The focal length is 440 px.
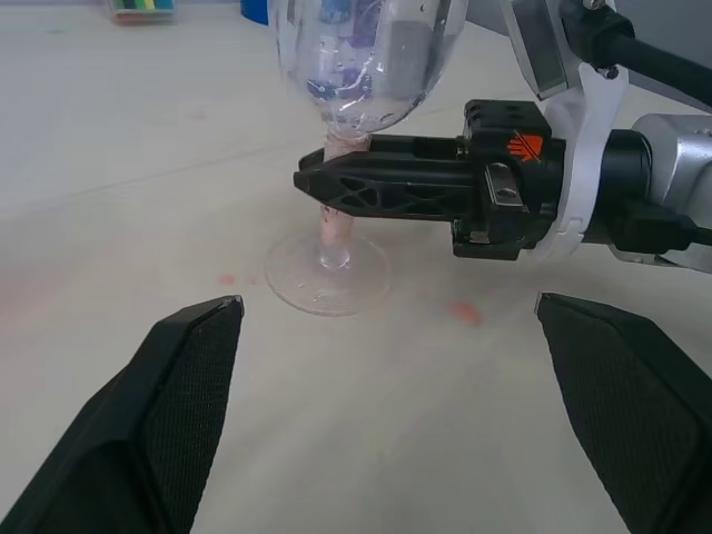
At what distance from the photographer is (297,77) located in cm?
15.6

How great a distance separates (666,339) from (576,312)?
17 mm

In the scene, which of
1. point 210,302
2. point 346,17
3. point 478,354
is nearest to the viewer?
point 210,302

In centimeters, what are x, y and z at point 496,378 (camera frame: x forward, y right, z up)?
(18.8, 6.0, -4.8)

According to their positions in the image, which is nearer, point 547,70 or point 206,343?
point 206,343

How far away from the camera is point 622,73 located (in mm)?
145

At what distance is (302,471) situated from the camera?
0.491ft

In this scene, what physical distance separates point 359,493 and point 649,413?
106 millimetres

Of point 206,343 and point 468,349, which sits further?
point 468,349

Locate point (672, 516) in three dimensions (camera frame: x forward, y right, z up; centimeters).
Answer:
(6.1, 4.4, -3.5)

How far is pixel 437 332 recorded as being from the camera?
0.672 ft

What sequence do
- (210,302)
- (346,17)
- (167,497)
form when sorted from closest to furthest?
(167,497), (210,302), (346,17)

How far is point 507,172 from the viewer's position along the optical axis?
169mm

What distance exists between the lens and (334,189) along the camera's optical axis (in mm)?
187

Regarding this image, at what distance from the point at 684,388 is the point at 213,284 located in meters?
0.190

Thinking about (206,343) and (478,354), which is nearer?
(206,343)

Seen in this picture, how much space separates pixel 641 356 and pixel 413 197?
0.122 m

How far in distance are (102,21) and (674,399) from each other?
23.39 inches

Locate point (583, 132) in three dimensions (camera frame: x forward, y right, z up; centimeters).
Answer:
(15.6, 8.1, 4.8)

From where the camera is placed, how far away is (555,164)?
166mm

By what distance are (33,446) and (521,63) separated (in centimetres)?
21.8

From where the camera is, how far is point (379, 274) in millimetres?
231

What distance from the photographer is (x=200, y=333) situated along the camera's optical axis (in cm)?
7.8
